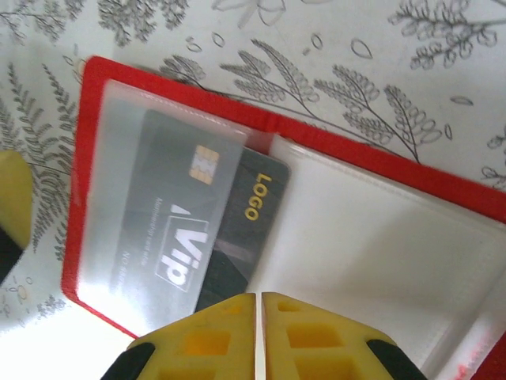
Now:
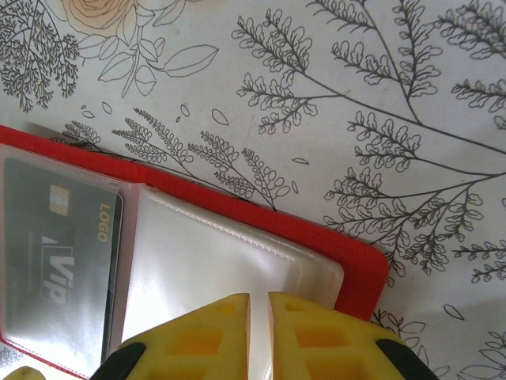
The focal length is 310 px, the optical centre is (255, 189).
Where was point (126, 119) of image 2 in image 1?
[241, 52]
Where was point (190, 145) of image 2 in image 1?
[317, 81]
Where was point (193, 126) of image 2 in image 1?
[324, 59]
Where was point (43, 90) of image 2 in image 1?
[144, 22]
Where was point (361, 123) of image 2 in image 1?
out of view
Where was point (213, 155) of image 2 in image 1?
[346, 93]
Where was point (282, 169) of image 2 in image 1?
[435, 111]
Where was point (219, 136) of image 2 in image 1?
[357, 71]
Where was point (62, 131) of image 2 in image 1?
[160, 66]
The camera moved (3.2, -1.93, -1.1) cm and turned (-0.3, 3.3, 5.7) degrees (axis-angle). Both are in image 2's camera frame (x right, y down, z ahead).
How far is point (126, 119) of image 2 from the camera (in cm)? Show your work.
Same point in image 1: (241, 52)
Lens distortion: small
Corrected for the turn = (241, 52) rotated by (0.3, -3.3, -5.7) degrees = (209, 52)
Shift in x = 209 − 126 = 83 px
Pixels from centre = 209 − 255 = -46 px
Depth = (focal length × move right − pixels from centre × move ahead) ÷ shift = (310 × 3.2 − (-46) × (-1.1)) ÷ 83 = (992 − 50.6) ÷ 83 = 941.4 ÷ 83 = 11.3 cm
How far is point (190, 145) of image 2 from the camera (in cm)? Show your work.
Same point in image 1: (317, 81)
Lens distortion: small
Corrected for the turn = (317, 81) rotated by (0.3, -3.3, -5.7) degrees = (288, 75)
Shift in x = 288 − 190 = 98 px
Pixels from centre = 288 − 255 = 33 px
Depth = (focal length × move right − pixels from centre × move ahead) ÷ shift = (310 × 3.2 − 33 × (-1.1)) ÷ 98 = (992 − (-36.3)) ÷ 98 = 1028.3 ÷ 98 = 10.5 cm
